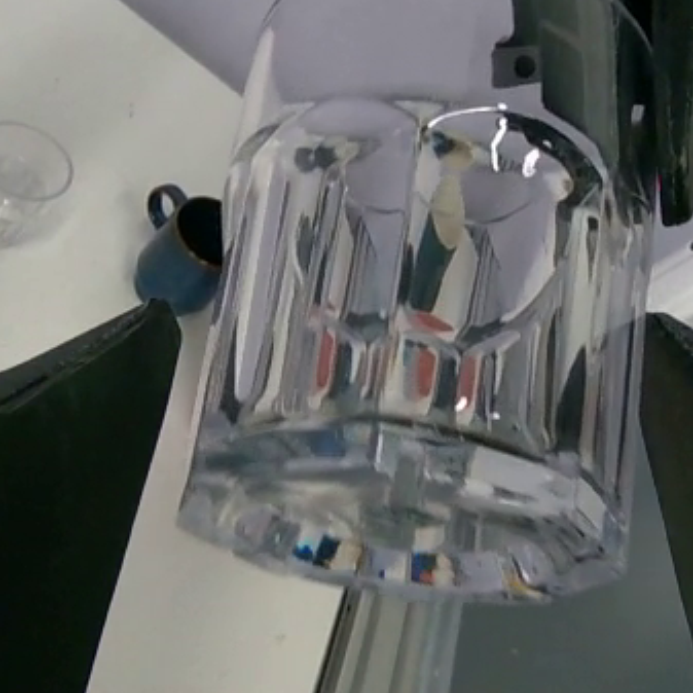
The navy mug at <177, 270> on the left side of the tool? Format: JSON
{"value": true}

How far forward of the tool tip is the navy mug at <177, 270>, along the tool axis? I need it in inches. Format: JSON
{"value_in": 9.9}

